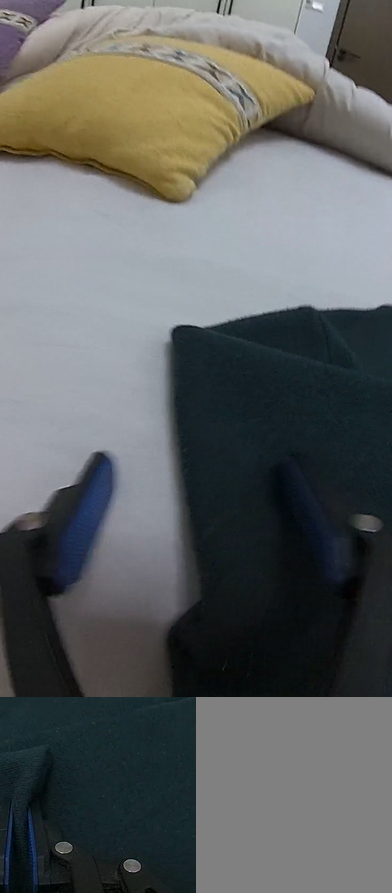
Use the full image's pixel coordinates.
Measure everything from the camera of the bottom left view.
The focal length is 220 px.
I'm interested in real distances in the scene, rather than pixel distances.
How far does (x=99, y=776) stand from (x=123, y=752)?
0.88 inches

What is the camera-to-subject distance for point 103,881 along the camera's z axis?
0.254 feet

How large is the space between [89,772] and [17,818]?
5.0 cm

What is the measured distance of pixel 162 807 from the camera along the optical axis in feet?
0.42

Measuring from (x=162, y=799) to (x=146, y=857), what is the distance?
0.112 feet

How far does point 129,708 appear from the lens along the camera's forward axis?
0.493 feet

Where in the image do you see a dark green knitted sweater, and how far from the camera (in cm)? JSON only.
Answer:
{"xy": [96, 741], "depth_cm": 14.0}

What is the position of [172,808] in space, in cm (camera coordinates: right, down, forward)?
(4.5, 0.9, 12.7)

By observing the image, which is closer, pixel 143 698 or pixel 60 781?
pixel 60 781

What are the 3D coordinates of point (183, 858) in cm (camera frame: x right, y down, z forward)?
(5.1, 3.8, 11.9)

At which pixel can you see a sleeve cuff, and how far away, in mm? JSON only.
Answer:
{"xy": [29, 769], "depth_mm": 123}

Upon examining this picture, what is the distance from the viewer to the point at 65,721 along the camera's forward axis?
0.15 m

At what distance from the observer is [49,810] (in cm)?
12.4

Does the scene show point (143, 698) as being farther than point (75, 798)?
Yes

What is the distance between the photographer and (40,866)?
0.254 feet

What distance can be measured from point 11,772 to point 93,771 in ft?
0.16

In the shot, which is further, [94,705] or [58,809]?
[94,705]

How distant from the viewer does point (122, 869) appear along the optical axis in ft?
0.26

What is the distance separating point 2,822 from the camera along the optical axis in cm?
9.4
